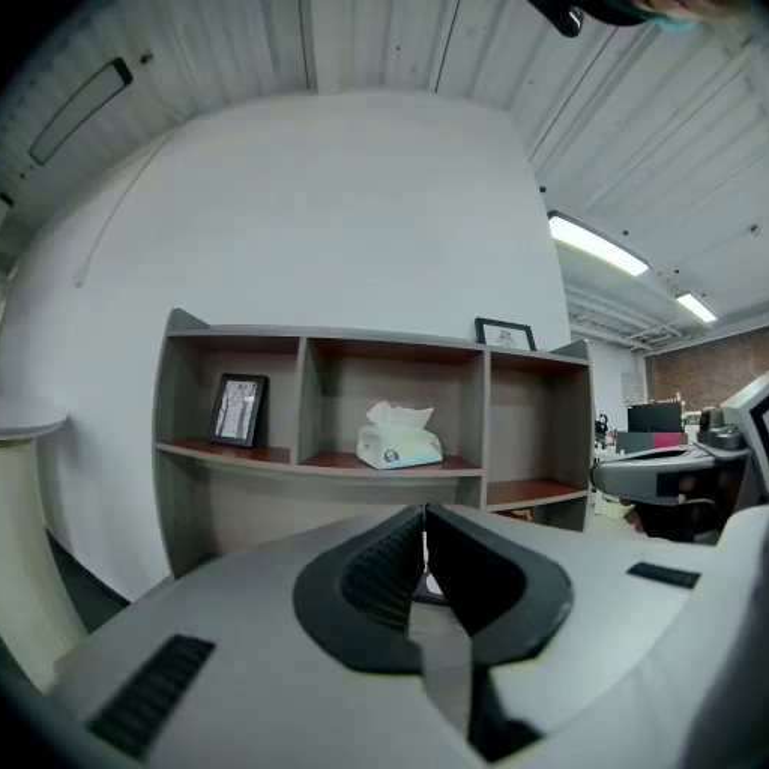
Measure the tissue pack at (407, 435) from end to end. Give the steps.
True size ≈ 13.7 cm
Opposite edges: (358, 435), (436, 435)
Size in pixels = 436 - 358 = 78 px
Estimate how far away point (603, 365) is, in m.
3.327
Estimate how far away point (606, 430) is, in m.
2.550
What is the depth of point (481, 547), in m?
0.069
